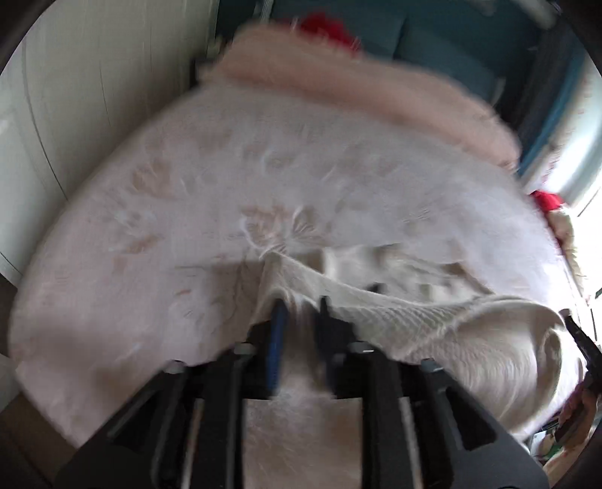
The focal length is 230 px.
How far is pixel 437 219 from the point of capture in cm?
42.0

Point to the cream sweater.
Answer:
(406,316)

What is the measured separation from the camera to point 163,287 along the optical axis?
23.8cm

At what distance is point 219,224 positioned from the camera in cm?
30.4

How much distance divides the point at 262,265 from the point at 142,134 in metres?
0.430

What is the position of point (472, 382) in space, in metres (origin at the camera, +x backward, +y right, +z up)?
(-0.195, 0.214, -0.171)

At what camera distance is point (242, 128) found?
457 millimetres

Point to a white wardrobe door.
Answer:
[75, 75]

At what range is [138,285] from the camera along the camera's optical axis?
0.755 ft

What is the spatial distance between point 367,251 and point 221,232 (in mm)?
203

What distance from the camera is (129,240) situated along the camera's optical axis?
258 mm

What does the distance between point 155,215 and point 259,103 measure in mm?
456

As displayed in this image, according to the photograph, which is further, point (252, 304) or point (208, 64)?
point (208, 64)

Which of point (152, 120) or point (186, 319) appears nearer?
point (186, 319)

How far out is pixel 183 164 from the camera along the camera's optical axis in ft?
1.167

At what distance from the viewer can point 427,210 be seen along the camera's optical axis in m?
0.427

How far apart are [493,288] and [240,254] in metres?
0.476

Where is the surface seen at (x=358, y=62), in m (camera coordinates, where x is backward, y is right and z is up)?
(-0.665, 0.217, 0.707)

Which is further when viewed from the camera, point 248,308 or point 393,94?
point 393,94

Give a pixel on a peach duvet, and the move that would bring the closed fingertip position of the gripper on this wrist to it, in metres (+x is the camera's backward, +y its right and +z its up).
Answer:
(376, 90), offset (-0.576, 0.283, 0.632)
